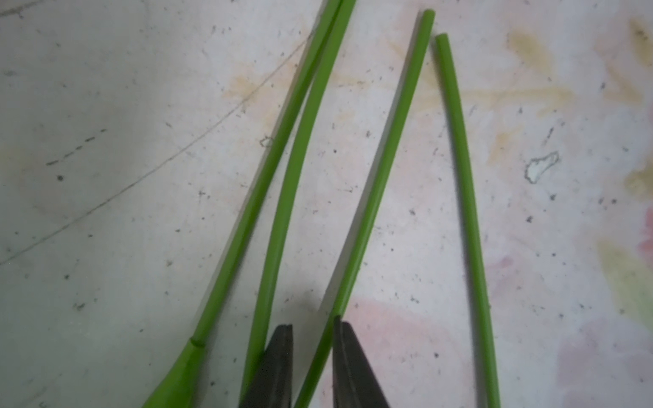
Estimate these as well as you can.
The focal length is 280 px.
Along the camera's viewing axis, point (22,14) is 3.4 inches out.
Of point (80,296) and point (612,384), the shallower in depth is point (80,296).
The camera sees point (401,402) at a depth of 4.7 inches.
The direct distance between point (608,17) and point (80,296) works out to 9.4 inches.
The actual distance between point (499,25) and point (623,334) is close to 5.5 inches.
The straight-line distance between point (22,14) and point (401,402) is 7.4 inches.
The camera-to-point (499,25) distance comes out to 4.7 inches.
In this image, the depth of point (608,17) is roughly 5.0 inches.
